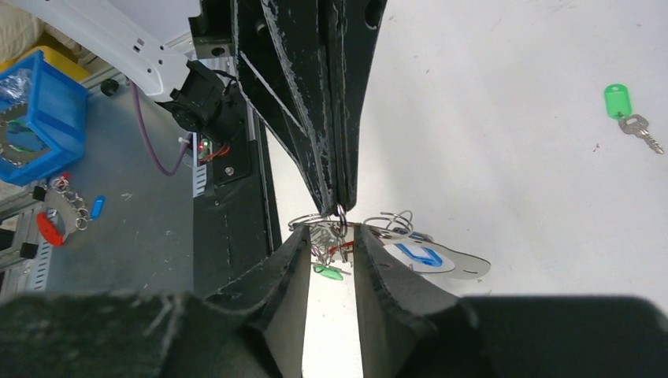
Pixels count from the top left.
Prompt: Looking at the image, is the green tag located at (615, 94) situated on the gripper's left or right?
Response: Confirmed: right.

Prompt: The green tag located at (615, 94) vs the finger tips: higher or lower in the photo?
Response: The green tag located at (615, 94) is higher in the photo.

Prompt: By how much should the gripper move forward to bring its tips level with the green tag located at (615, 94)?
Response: Around 0.262 m to go.

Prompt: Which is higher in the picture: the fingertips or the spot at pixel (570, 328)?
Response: The fingertips are higher in the picture.

